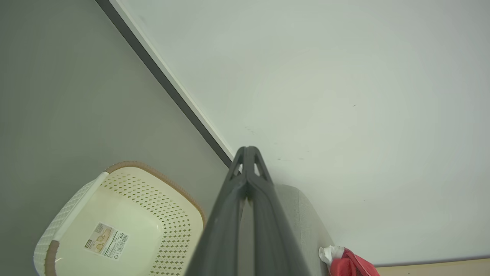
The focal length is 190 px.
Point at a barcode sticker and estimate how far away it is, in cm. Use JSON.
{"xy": [108, 240], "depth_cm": 41.3}
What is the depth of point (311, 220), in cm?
67.8
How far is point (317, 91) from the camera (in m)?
0.610
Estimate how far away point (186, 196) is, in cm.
45.5
